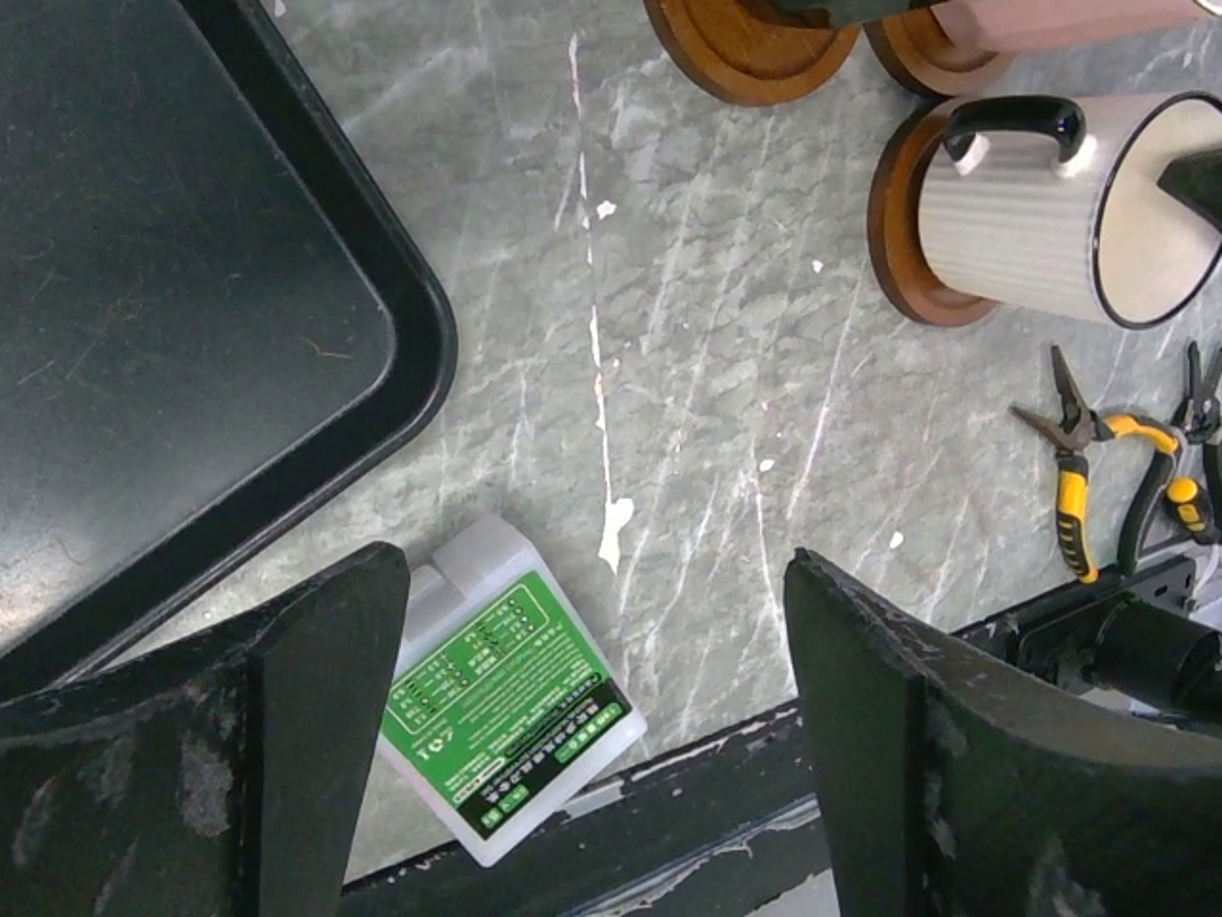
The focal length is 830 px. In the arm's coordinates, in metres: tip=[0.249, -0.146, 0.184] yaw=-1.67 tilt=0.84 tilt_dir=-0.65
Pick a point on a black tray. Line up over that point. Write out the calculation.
Black tray: pixel (136, 323)
Where the gripper would land: (383, 436)
Error right in the image ≈ -0.069 m
Error up in the image ≈ 0.037 m
Image right, in the arm's axes = (cos(yaw), sin(yaw)) = (cos(-1.67), sin(-1.67)) = (-0.099, -0.995)
Image up, in the arm's axes = (-sin(yaw), cos(yaw)) = (0.995, -0.099)
Move = error right × image right + error up × image up = -0.069 × (-0.099, -0.995) + 0.037 × (0.995, -0.099) = (0.044, 0.065) m
Target = tip + move = (0.249, -0.146) + (0.044, 0.065) = (0.293, -0.081) m
Length of the move = √(0.044² + 0.065²) = 0.078 m
Already lined up (within 0.02 m)? 0.078 ≥ 0.02, so no
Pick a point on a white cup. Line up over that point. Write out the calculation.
White cup: pixel (1058, 234)
Where the gripper would land: (383, 436)
Error right in the image ≈ 0.242 m
Error up in the image ≈ 0.072 m
Image right, in the arm's axes = (cos(yaw), sin(yaw)) = (cos(-1.67), sin(-1.67)) = (-0.099, -0.995)
Image up, in the arm's axes = (-sin(yaw), cos(yaw)) = (0.995, -0.099)
Move = error right × image right + error up × image up = 0.242 × (-0.099, -0.995) + 0.072 × (0.995, -0.099) = (0.048, -0.248) m
Target = tip + move = (0.249, -0.146) + (0.048, -0.248) = (0.297, -0.394) m
Length of the move = √(0.048² + (-0.248)²) = 0.253 m
Already lined up (within 0.02 m)? 0.253 ≥ 0.02, so no
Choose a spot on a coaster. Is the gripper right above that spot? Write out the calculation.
Coaster: pixel (749, 52)
Where the gripper would land: (383, 436)
Error right in the image ≈ 0.151 m
Error up in the image ≈ 0.143 m
Image right, in the arm's axes = (cos(yaw), sin(yaw)) = (cos(-1.67), sin(-1.67)) = (-0.099, -0.995)
Image up, in the arm's axes = (-sin(yaw), cos(yaw)) = (0.995, -0.099)
Move = error right × image right + error up × image up = 0.151 × (-0.099, -0.995) + 0.143 × (0.995, -0.099) = (0.127, -0.164) m
Target = tip + move = (0.249, -0.146) + (0.127, -0.164) = (0.376, -0.310) m
Length of the move = √(0.127² + (-0.164)²) = 0.207 m
Lined up (within 0.02 m)? 0.207 ≥ 0.02, so no
